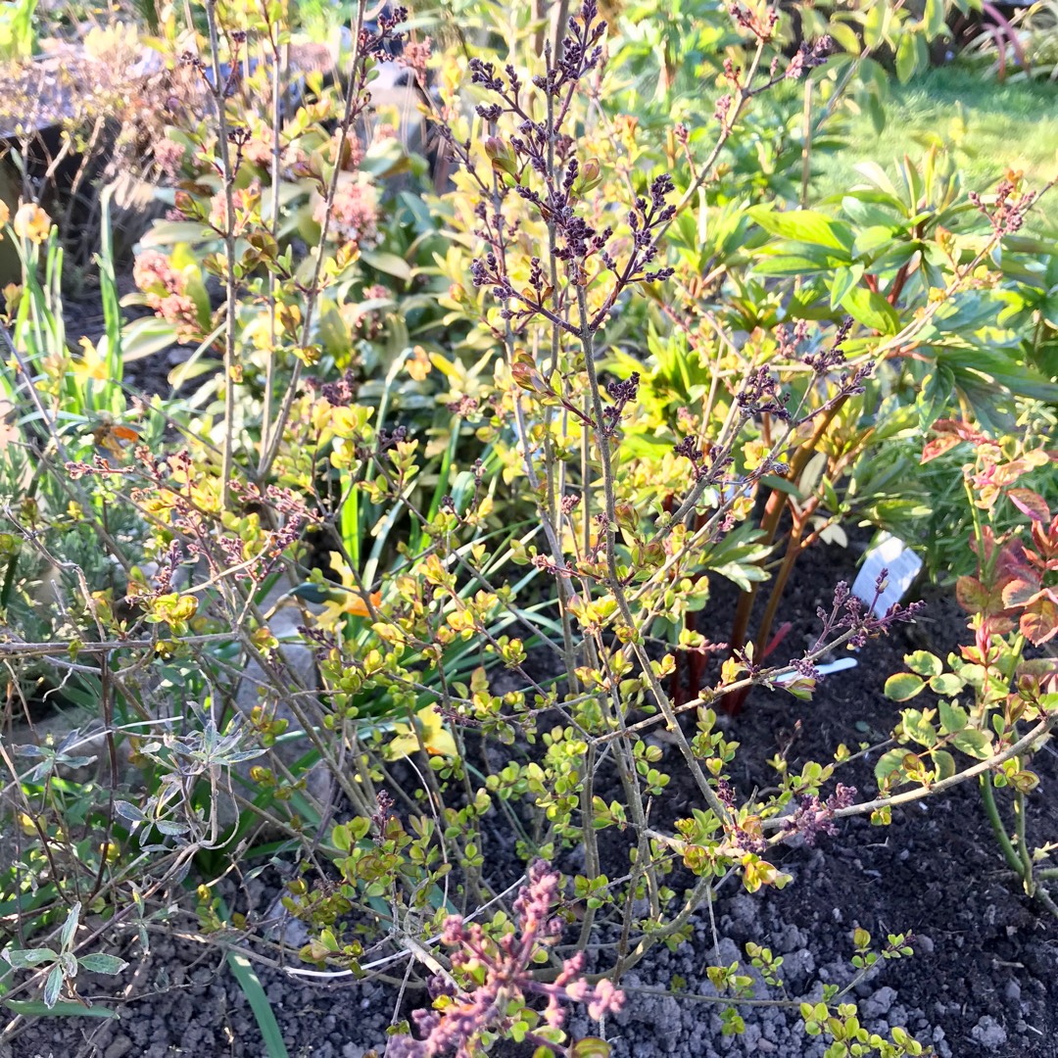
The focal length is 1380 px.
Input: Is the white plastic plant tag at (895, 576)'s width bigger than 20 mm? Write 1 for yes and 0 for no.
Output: 1
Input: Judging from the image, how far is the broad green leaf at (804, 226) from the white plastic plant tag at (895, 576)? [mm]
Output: Approximately 348 mm.
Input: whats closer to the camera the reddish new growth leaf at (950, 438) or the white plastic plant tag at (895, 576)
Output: The reddish new growth leaf.
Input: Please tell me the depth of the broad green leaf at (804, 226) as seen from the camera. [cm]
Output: Approximately 111.6 cm.
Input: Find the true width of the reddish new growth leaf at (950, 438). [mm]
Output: Approximately 23 mm.
